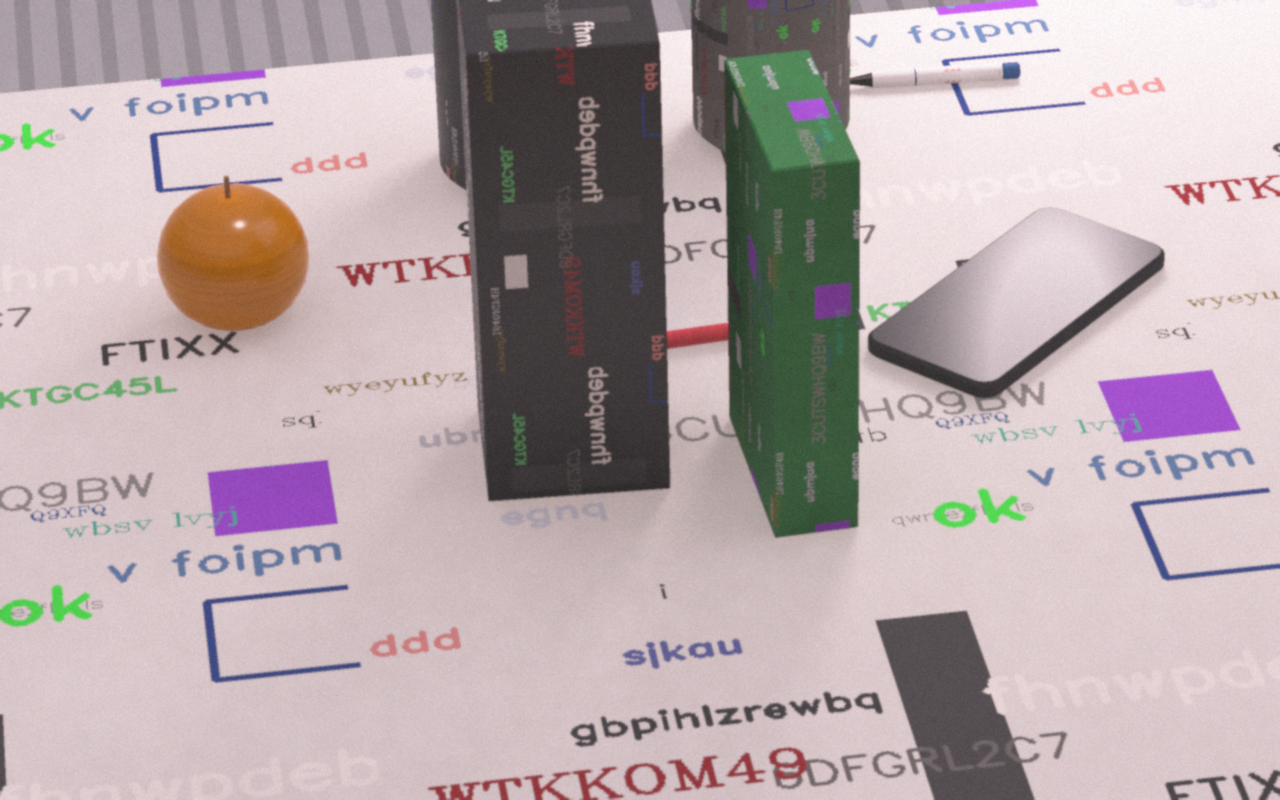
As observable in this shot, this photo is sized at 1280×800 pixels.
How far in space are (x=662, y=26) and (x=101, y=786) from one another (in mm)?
2216

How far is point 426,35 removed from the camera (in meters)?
3.811

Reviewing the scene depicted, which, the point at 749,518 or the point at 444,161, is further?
the point at 444,161

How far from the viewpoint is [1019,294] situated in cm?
192.0

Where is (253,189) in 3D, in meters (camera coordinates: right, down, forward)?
(-0.167, -0.091, 1.910)

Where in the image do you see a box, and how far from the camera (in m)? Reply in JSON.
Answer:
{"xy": [793, 291], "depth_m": 1.721}

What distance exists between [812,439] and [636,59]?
0.173m

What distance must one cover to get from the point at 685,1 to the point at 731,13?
1868 mm

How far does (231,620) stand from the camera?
174.6cm

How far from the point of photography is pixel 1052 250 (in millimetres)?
1949

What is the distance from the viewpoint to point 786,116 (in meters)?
1.723

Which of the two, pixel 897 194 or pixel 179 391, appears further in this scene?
pixel 897 194

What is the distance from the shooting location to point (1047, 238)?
6.424 feet

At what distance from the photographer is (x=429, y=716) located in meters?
1.691

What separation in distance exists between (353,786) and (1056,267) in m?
0.452

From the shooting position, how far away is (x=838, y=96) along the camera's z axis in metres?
2.029

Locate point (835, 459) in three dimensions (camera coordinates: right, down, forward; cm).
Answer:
(7.8, 2.4, 176.8)

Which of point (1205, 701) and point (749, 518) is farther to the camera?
point (749, 518)
